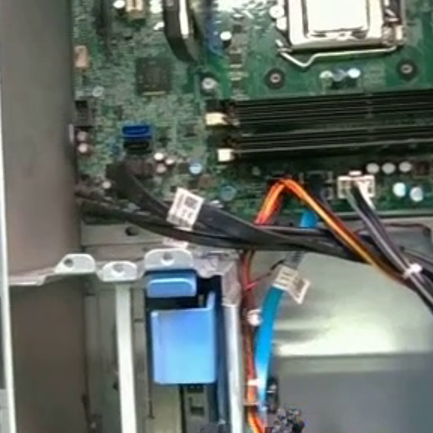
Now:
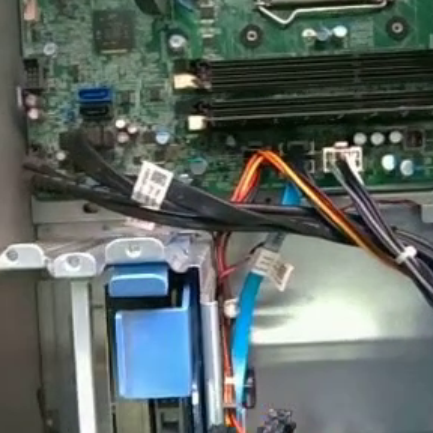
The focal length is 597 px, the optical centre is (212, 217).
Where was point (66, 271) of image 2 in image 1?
[113, 276]
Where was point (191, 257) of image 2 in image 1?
[217, 268]
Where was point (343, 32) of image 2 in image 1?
[357, 73]
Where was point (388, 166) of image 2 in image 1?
[399, 193]
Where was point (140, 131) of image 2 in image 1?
[176, 163]
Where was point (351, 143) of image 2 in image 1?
[364, 172]
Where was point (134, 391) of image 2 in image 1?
[166, 378]
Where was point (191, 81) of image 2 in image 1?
[221, 119]
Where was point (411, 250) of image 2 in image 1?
[416, 267]
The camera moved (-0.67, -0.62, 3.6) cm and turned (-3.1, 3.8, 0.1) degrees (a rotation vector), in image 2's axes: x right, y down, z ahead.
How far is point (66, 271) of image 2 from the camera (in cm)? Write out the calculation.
Match in image 1: (113, 276)
Lens distortion: small
With the camera's turn undone = (113, 276) rotated by (3.1, -3.8, -0.1) degrees = (72, 244)
Parallax in y = 244 - 271 = -27 px
Pixels from centre = 244 - 217 = 27 px
Depth = (focal length * move down - pixels from centre * move ahead) / parallax = (597 * (-0.62) - 27 * 3.6) / (-27) = (-370.14 - 97.2) / (-27) = -467.34 / (-27) = 17.3 cm
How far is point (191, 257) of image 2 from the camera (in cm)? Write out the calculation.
Match in image 1: (217, 268)
Lens distortion: small
With the camera's turn undone = (217, 268) rotated by (3.1, -3.8, -0.1) degrees = (177, 236)
Parallax in y = 236 - 257 = -21 px
Pixels from centre = 236 - 217 = 19 px
Depth = (focal length * move down - pixels from centre * move ahead) / parallax = (597 * (-0.62) - 19 * 3.6) / (-21) = (-370.14 - 68.4) / (-21) = -438.54 / (-21) = 20.9 cm
